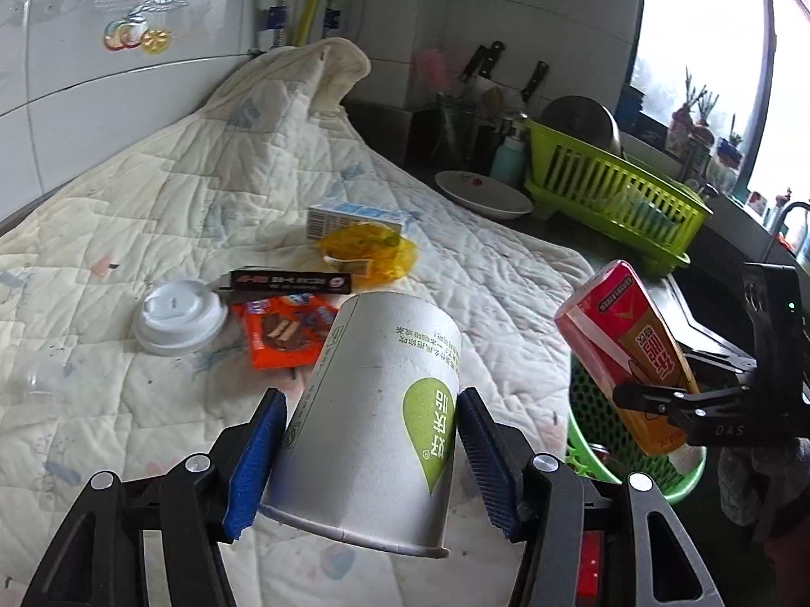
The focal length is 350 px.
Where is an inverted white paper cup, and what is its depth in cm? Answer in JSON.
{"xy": [378, 421], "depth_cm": 9.1}
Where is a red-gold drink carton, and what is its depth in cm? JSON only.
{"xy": [626, 348], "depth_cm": 17.8}
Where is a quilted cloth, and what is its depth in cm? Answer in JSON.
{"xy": [143, 213], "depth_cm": 33.7}
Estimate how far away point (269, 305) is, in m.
0.286
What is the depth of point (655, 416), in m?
0.168
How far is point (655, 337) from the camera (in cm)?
17.0
